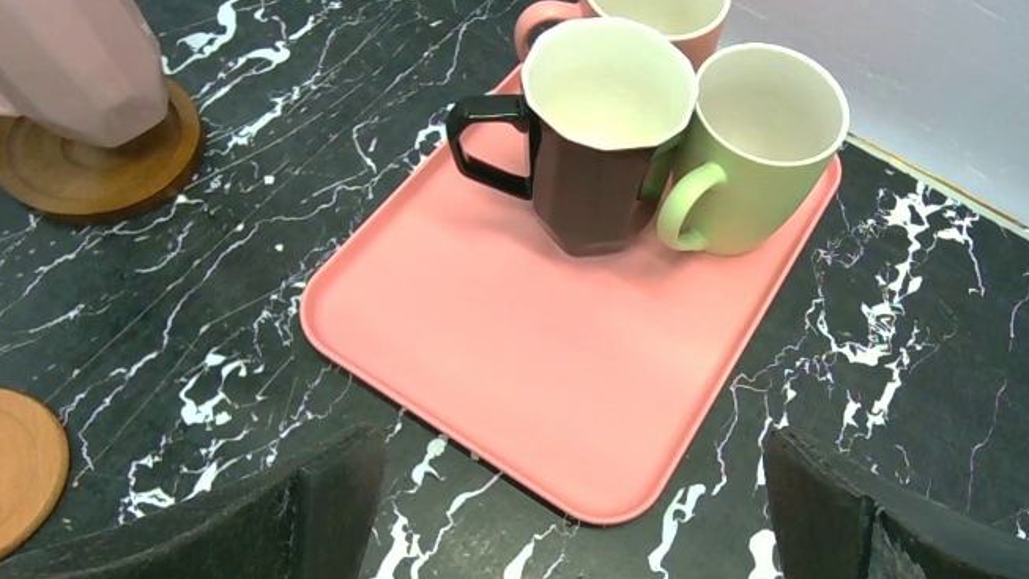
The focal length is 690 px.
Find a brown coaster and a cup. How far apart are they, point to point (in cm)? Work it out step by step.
Brown coaster: at (78, 182), depth ≈ 38.1 cm
Cup: at (765, 138), depth ≈ 38.1 cm
Difference across the image ≈ 38.7 cm
Depth difference = 38.1 - 38.1 = 0.0 cm
Distance = sqrt(difference across the image^2 + depth difference^2) = sqrt(38.7^2 + 0.0^2) = 38.7 cm
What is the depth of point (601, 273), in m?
0.407
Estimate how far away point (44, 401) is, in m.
0.340
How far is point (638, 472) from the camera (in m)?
0.362
